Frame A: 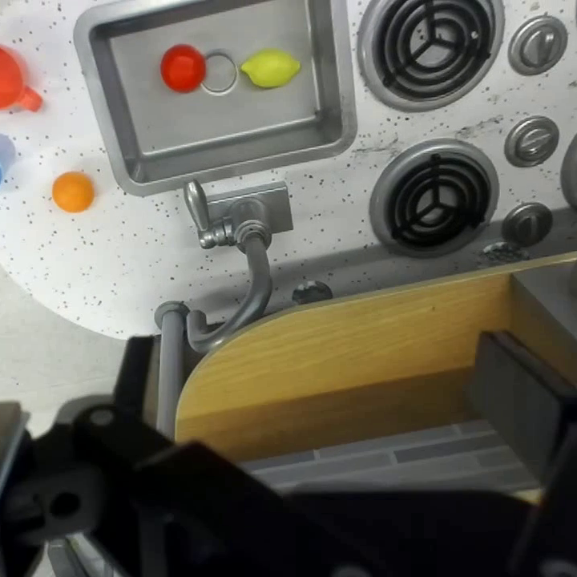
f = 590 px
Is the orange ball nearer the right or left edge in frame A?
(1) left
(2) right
1
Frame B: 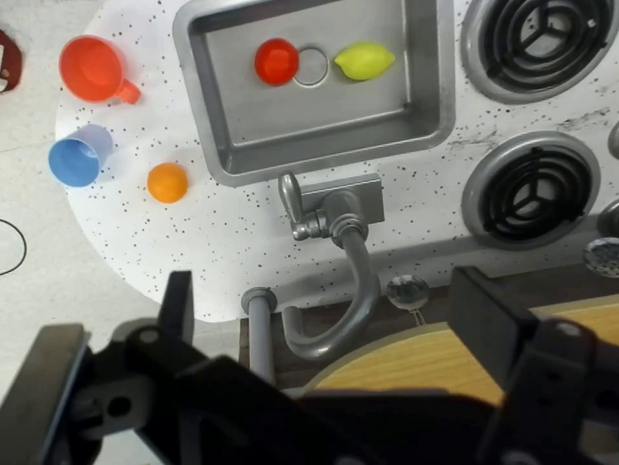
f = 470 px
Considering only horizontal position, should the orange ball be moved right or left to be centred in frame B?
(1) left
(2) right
2
